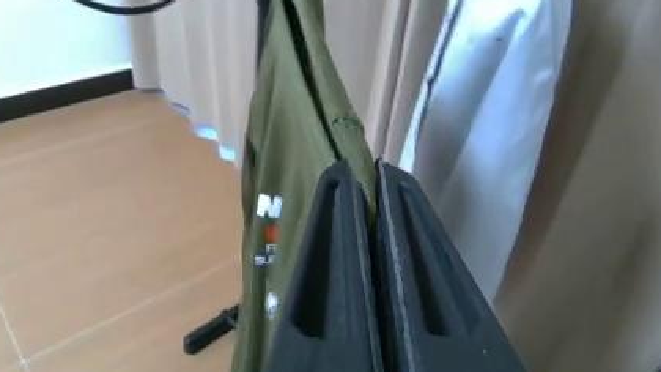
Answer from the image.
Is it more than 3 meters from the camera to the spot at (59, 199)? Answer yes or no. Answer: No
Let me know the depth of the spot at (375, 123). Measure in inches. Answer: 39.6
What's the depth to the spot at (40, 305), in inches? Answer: 48.3
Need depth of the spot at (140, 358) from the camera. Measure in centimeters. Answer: 112.3
